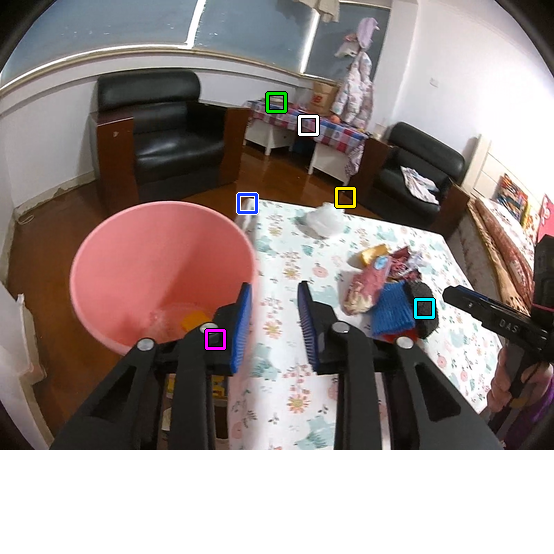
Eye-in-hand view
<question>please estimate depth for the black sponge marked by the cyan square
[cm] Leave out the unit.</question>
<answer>20.9</answer>
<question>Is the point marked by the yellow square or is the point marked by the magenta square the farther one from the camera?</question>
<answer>point marked by the yellow square</answer>
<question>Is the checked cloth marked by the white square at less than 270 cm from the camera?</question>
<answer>yes</answer>
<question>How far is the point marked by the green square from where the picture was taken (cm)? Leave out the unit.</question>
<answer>197.4</answer>
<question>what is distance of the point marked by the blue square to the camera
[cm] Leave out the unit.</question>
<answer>37.3</answer>
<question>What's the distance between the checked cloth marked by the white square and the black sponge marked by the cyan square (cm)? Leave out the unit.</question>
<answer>177.3</answer>
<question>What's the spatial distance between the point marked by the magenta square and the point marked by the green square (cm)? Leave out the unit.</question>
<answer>239.5</answer>
